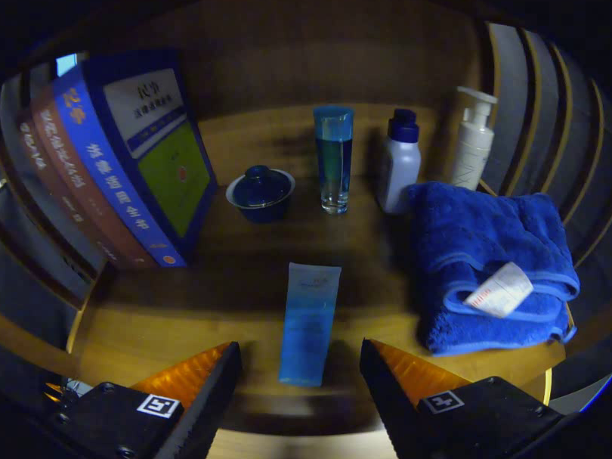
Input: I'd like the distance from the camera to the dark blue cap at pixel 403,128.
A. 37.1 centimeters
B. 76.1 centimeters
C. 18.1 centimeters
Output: C
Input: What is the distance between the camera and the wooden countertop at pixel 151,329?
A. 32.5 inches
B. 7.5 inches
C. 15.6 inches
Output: B
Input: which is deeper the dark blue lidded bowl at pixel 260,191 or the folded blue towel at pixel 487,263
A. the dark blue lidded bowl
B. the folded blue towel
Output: A
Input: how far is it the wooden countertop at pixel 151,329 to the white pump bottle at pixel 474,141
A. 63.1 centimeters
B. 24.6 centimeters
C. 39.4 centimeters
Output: C
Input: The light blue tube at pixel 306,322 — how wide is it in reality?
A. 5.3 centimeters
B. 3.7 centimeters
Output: B
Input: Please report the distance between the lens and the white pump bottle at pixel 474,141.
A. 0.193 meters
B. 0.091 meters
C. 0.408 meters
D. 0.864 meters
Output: A
